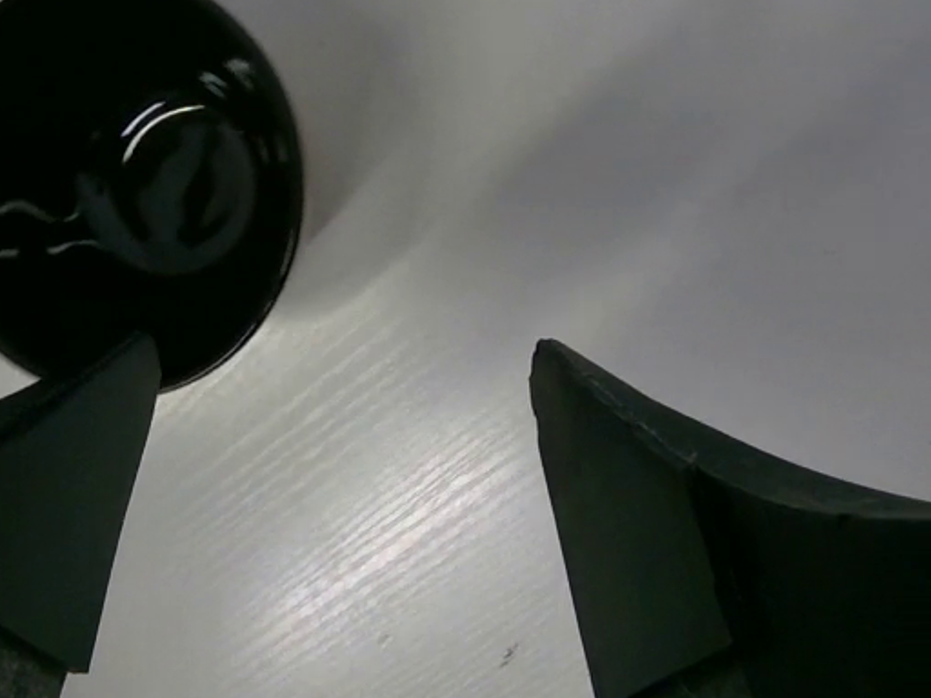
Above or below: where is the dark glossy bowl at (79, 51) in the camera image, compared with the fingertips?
In the camera image, the dark glossy bowl at (79, 51) is above the fingertips.
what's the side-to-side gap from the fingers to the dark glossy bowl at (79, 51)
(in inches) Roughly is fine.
3 in to the left to line up with the dark glossy bowl at (79, 51).
